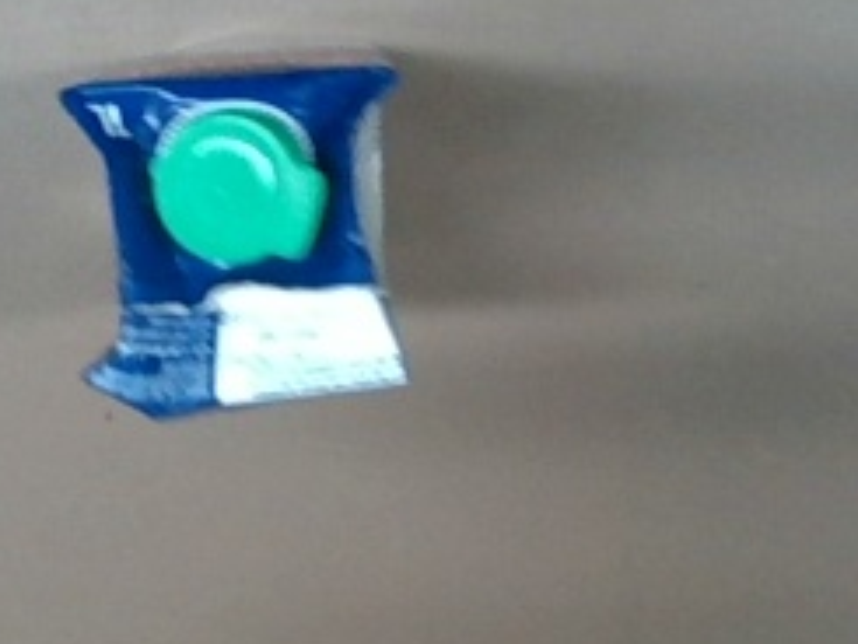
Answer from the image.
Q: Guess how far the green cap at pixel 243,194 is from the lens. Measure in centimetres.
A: About 27 cm from the camera.
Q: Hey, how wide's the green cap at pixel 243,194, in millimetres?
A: Around 36 mm, I'd say.
